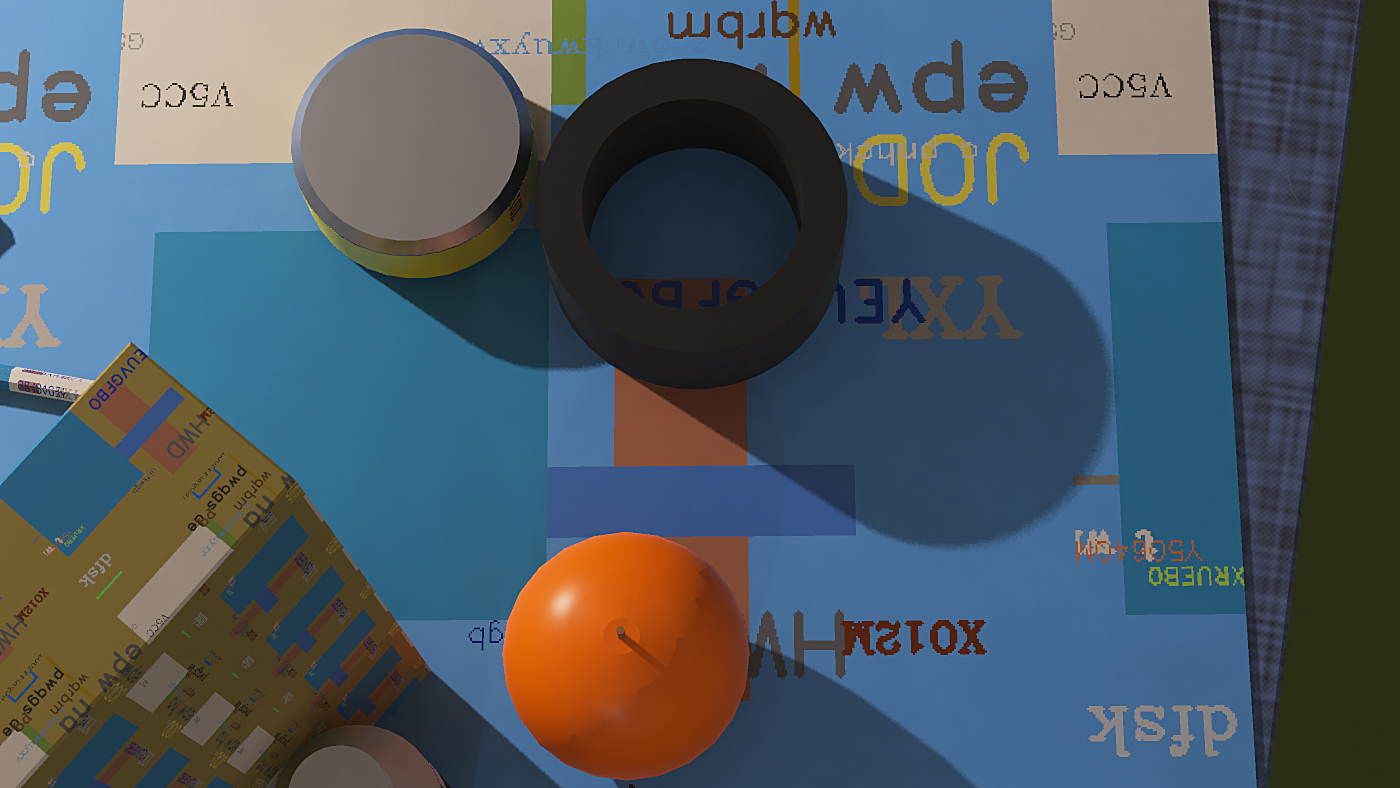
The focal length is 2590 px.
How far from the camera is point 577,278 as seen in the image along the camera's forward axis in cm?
88.0

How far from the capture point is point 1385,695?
163.6 cm

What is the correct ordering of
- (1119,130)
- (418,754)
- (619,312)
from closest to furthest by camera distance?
1. (418,754)
2. (619,312)
3. (1119,130)

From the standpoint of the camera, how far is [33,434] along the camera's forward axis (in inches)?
36.13

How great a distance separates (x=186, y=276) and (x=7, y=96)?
9.8 centimetres

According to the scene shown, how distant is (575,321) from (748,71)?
0.347ft

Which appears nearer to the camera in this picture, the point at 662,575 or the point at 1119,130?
the point at 662,575

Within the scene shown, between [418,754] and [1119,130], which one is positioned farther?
[1119,130]

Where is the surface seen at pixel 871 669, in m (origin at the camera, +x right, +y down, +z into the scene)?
(0.059, 0.095, 0.892)

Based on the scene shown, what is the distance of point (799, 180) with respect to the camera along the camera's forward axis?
0.893 m

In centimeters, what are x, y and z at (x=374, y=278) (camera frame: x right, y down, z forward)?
(-11.7, -4.1, 93.1)

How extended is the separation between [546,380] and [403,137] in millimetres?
99

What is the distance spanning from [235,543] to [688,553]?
0.259 m

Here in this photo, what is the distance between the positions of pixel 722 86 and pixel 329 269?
0.158m

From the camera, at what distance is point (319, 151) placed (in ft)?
2.975

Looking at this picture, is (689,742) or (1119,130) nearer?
(689,742)

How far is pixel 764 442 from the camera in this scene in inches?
35.96

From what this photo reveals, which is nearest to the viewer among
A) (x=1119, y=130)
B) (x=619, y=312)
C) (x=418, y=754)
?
(x=418, y=754)

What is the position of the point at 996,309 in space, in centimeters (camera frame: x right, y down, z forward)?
(10.6, -3.0, 92.5)

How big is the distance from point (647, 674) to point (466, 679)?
9.8 centimetres

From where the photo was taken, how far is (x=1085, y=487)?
2.978 feet

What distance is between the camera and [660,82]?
898 millimetres

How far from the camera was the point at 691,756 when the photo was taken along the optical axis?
842 mm
